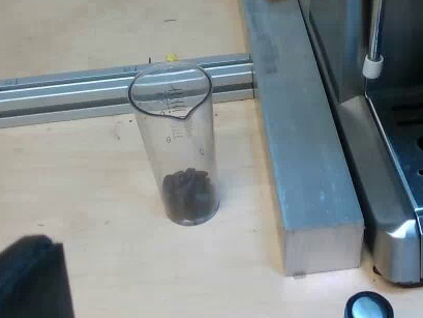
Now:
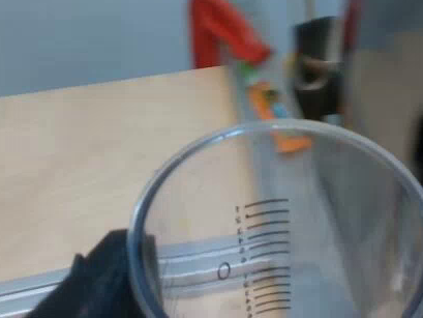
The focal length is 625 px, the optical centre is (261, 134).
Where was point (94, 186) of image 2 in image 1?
[111, 29]
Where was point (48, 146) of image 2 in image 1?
[73, 0]
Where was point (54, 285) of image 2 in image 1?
[73, 81]
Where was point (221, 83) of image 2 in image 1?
out of view
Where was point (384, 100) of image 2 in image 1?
out of view
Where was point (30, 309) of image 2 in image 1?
[53, 94]
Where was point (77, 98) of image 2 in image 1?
out of view
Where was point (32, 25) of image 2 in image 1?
out of view
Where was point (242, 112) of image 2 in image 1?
out of view
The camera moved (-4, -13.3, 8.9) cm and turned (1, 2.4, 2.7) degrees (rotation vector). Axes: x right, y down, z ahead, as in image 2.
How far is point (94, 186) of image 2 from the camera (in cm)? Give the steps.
In image 1: (111, 29)
Lens distortion: small
Corrected for the turn = (111, 29) rotated by (-1, -2.4, -2.7) degrees = (79, 47)
Parallax in y = 47 - 186 = -139 px
Pixels from centre = 47 - 134 = -87 px
Depth = (focal length * move down - pixels from centre * move ahead) / parallax = (625 * (-13.3) - (-87) * 8.9) / (-139) = (-8312.5 - (-774.3)) / (-139) = -7538.2 / (-139) = 54.2 cm
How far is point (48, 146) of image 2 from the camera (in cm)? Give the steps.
In image 1: (73, 0)
Lens distortion: small
Corrected for the turn = (73, 0) rotated by (-1, -2.4, -2.7) degrees = (39, 19)
Parallax in y = 19 - 146 = -127 px
Pixels from centre = 19 - 134 = -115 px
Depth = (focal length * move down - pixels from centre * move ahead) / parallax = (625 * (-13.3) - (-115) * 8.9) / (-127) = (-8312.5 - (-1023.5)) / (-127) = -7289 / (-127) = 57.4 cm
